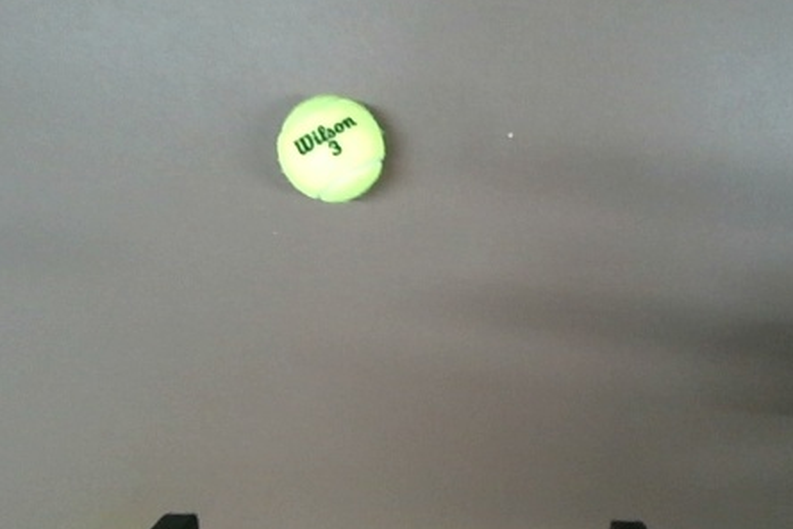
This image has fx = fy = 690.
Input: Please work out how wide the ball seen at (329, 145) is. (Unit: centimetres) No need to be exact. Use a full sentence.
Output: The real width of the ball seen at (329, 145) is roughly 7 cm.
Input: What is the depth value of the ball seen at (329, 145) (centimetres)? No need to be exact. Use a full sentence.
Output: The camera is separated from the ball seen at (329, 145) by 43 cm.
